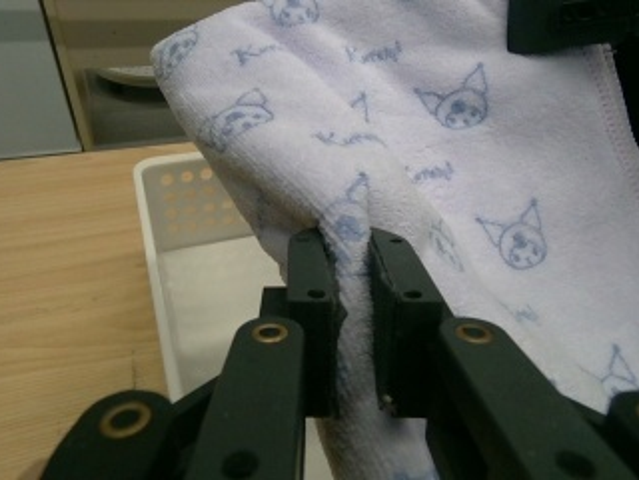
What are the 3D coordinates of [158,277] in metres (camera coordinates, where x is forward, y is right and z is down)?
(0.230, -0.087, 0.020)

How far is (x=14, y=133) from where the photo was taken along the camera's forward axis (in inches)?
47.51

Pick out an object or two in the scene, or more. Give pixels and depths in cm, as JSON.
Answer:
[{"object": "basket", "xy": [176, 201], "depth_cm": 33.0}]

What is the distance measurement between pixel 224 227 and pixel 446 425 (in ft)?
1.012

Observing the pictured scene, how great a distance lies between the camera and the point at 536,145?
18.2 centimetres

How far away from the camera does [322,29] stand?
0.586 ft

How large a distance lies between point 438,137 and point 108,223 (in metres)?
0.306

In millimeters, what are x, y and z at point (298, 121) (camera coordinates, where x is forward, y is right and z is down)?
(127, -6, -35)

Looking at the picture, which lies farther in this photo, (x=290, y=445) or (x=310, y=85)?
(x=310, y=85)

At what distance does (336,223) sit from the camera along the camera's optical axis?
0.104 meters

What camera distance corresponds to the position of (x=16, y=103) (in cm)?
116.1

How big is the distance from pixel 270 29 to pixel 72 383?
238 mm

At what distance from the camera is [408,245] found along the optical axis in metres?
0.098

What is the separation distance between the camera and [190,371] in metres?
0.277

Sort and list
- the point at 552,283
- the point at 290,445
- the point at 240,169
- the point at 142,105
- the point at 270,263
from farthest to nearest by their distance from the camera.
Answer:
the point at 142,105 > the point at 270,263 > the point at 552,283 > the point at 240,169 > the point at 290,445

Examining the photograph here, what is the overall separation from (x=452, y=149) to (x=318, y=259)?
10.9cm

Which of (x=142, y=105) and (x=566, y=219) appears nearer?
(x=566, y=219)

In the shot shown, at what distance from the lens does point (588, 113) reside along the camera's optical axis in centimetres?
17.9
